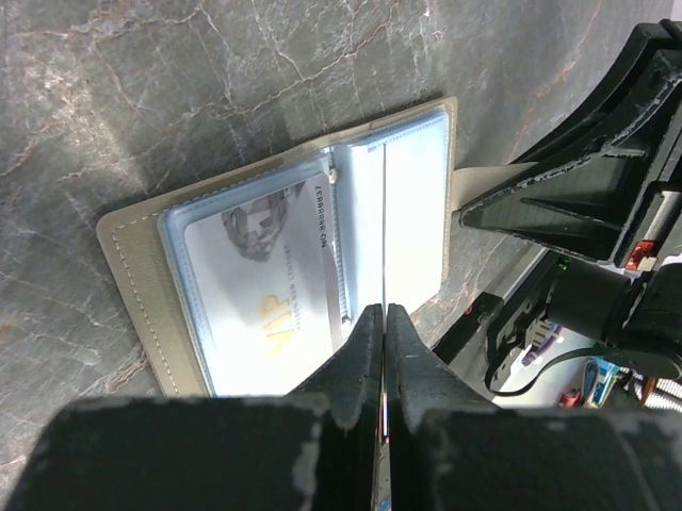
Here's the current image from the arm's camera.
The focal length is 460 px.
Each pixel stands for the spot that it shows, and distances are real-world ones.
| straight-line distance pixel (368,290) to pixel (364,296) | 4 mm |
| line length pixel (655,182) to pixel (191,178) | 187 mm |
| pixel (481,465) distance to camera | 29 mm |
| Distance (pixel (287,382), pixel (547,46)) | 242 mm |
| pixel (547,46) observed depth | 266 mm |
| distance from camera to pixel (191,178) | 141 mm |
